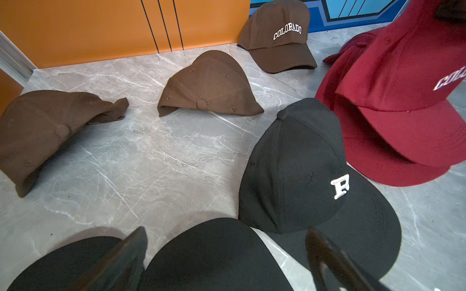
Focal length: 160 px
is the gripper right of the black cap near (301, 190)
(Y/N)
N.
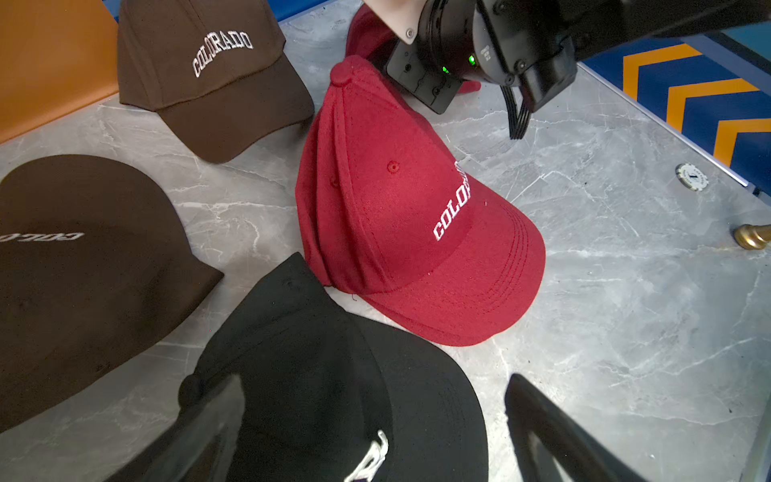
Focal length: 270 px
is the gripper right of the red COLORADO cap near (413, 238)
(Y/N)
N.
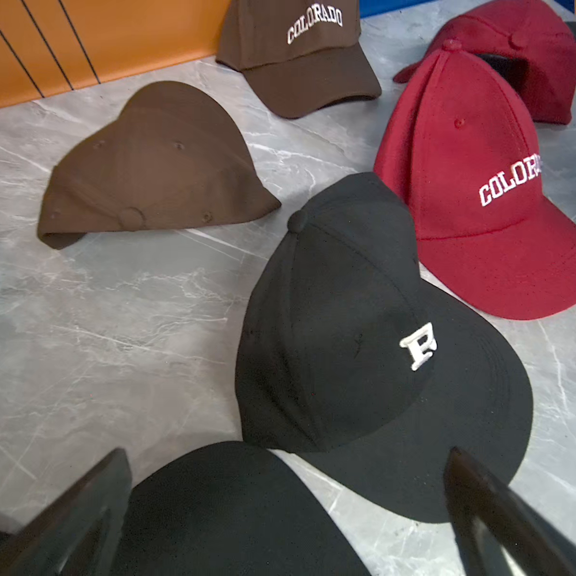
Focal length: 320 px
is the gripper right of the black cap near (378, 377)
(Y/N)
N.
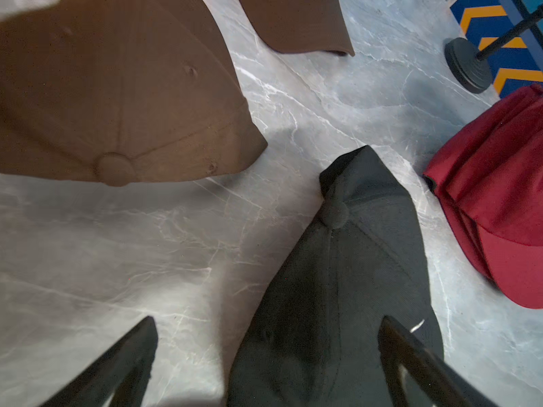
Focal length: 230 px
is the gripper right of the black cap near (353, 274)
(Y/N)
N.
